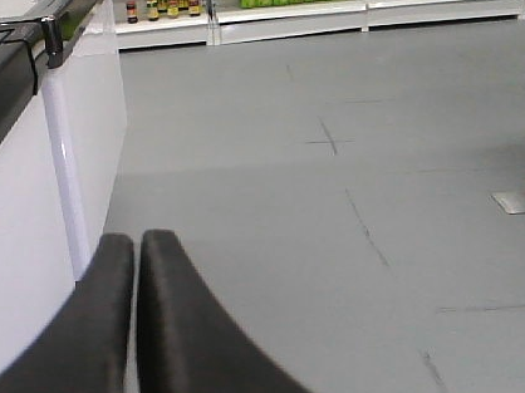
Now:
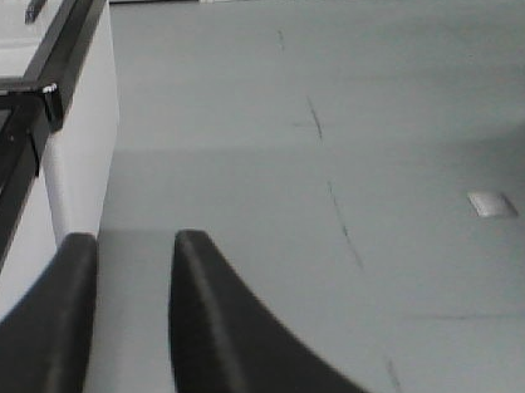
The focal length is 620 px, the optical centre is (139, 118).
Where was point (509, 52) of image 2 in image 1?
[520, 71]
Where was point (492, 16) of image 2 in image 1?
[500, 43]
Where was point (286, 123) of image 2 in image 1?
[299, 140]
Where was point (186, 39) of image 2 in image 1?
[194, 76]
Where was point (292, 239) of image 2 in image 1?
[310, 240]
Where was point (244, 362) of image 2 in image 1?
on the gripper
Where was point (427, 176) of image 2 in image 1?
[448, 179]
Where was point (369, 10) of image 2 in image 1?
[376, 45]
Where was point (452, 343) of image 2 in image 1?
[490, 327]
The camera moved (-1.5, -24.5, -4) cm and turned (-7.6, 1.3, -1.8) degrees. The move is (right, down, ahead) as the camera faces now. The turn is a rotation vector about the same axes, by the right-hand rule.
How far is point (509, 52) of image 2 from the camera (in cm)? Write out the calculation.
In image 1: (520, 71)
Lens distortion: small
Without the rotation = (520, 71) rotated by (7.6, -1.3, 1.8) degrees = (510, 0)
Parallax in y = 0 - 52 = -52 px
Pixels from centre = 0 - 118 = -118 px
Depth = (focal length * move down - pixels from centre * move ahead) / parallax = (620 * (-24.5) - (-118) * (-4)) / (-52) = (-15190 - 472) / (-52) = -15662 / (-52) = 301.2 cm
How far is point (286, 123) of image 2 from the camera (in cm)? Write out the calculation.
In image 1: (299, 140)
Lens distortion: small
Without the rotation = (299, 140) rotated by (7.6, -1.3, 1.8) degrees = (285, 62)
Parallax in y = 62 - 123 = -61 px
Pixels from centre = 62 - 118 = -56 px
Depth = (focal length * move down - pixels from centre * move ahead) / parallax = (620 * (-24.5) - (-56) * (-4)) / (-61) = (-15190 - 224) / (-61) = -15414 / (-61) = 252.7 cm
